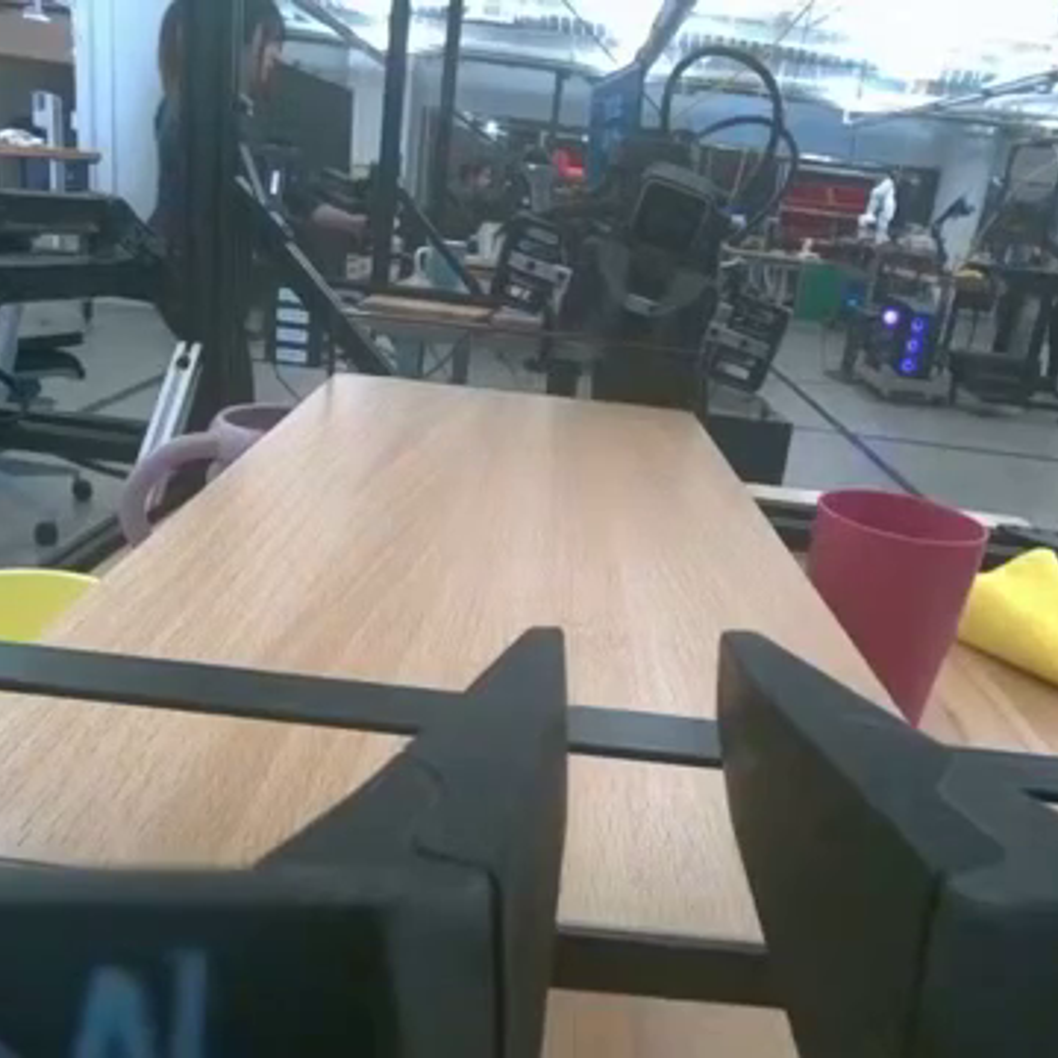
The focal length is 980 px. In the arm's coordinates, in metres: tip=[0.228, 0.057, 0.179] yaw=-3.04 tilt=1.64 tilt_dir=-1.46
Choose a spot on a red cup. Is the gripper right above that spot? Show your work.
Red cup: pixel (924, 559)
Where the gripper would land: below the picture
Offset right in the picture ≈ 0.174 m
Offset up in the picture ≈ 0.308 m
Picture right, in the arm's axes = (cos(yaw), sin(yaw)) = (cos(-3.04), sin(-3.04)) = (-0.995, -0.101)
Picture up, in the arm's axes = (-sin(yaw), cos(yaw)) = (0.101, -0.995)
Move = offset right × picture right + offset up × picture up = 0.174 × (-0.995, -0.101) + 0.308 × (0.101, -0.995) = (-0.142, -0.324) m
Target = tip + move = (0.228, 0.057) + (-0.142, -0.324) = (0.086, -0.267) m
Length of the move = √((-0.142)² + (-0.324)²) = 0.354 m
Lined up (within 0.02 m)? 0.354 ≥ 0.02, so no
